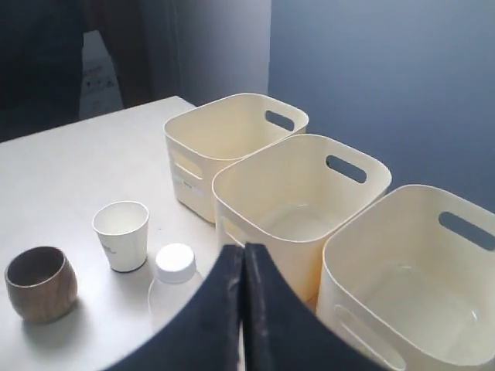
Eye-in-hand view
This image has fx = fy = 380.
Which one is physically more compact, the white cap at 174,260 or the white paper cup at 121,223?
The white cap
Moving the brown wooden cup at 32,299 toward the bottle at 178,280: is that a move to the left or to the right in this view?
Right
Which way along the image's horizontal axis does the white cap at 174,260 need to go to meet the brown wooden cup at 32,299? Reply with left or right.
Left
In relation to the brown wooden cup at 32,299, is the white paper cup at 121,223 right or left in the image?
Right
The white cap at 174,260 is fixed. To meet it, should the white paper cup at 121,223 go farther from the camera or closer to the camera? Reply with one of those two words.
Closer
